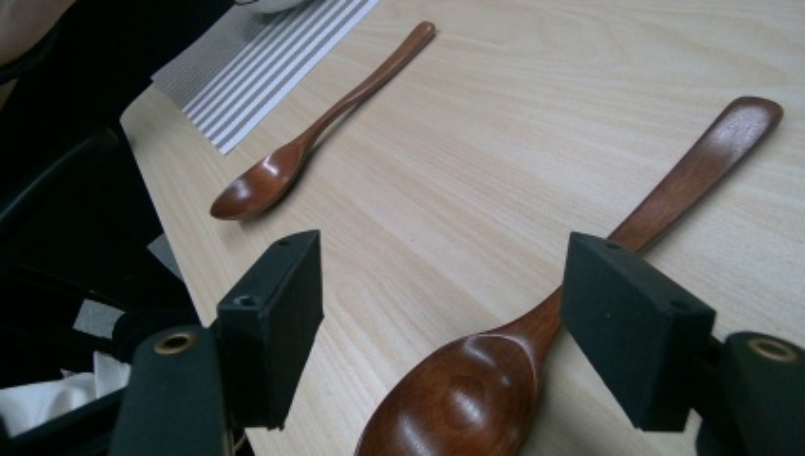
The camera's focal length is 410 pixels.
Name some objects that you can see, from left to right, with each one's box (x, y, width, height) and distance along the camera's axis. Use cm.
black chair: [0, 127, 192, 261]; 40.3 cm
striped placemat: [154, 0, 224, 154]; 40.4 cm
brown wooden spoon: [211, 21, 224, 199]; 24.8 cm
brown wooden spoon: [355, 97, 427, 359]; 13.3 cm

